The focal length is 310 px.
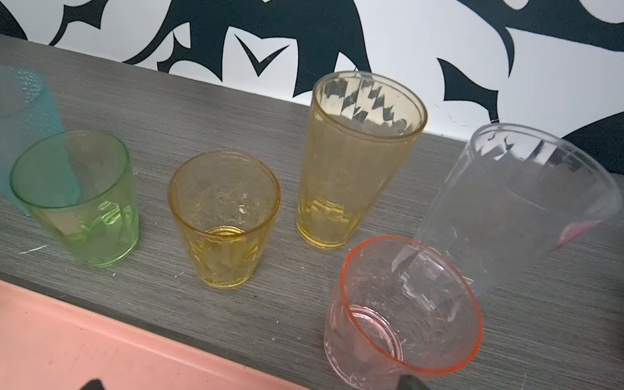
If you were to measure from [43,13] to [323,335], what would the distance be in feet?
2.157

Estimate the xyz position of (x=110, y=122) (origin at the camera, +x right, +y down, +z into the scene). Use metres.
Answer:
(-0.273, -0.092, 0.379)

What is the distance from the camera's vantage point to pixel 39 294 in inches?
8.75

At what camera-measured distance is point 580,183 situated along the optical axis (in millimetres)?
244

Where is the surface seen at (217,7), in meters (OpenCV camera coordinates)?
(-0.145, -0.261, 0.456)

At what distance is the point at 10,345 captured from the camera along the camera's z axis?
19.2cm

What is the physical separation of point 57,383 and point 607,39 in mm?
662

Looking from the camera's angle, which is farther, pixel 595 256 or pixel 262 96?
pixel 262 96

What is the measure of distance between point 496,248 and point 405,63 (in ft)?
1.083

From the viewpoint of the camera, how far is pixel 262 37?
477 millimetres

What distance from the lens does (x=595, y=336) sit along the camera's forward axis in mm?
328

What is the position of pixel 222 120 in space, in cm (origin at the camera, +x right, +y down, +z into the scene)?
(-13.1, -9.9, 42.8)

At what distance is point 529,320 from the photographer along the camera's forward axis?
0.323m

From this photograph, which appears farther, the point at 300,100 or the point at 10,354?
the point at 300,100

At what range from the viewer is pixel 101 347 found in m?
0.209

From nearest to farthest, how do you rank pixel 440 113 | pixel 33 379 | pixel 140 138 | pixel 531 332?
pixel 33 379, pixel 531 332, pixel 140 138, pixel 440 113

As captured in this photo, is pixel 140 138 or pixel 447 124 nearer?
pixel 140 138

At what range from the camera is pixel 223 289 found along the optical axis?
26.7 centimetres

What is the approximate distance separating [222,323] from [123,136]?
0.270 m

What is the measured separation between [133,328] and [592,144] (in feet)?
2.122

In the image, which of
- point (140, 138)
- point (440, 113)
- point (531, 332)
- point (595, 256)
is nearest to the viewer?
point (531, 332)

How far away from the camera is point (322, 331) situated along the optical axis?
265 millimetres

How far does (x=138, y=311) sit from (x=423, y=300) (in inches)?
8.89
